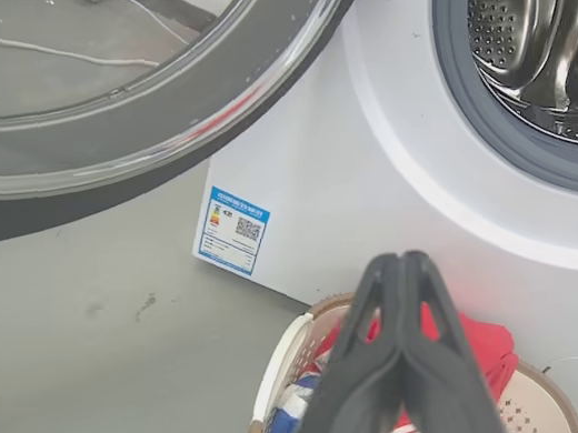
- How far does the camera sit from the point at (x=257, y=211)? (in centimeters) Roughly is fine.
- I'd say 63 centimeters.
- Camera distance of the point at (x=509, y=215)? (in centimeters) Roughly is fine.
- It's roughly 52 centimeters from the lens.
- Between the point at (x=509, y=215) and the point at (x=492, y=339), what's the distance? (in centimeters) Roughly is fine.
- 13 centimeters
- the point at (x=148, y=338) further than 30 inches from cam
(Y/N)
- N
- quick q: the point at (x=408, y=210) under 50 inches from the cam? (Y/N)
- Y
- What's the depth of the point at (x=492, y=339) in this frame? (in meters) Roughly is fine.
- The depth is 0.53 meters.
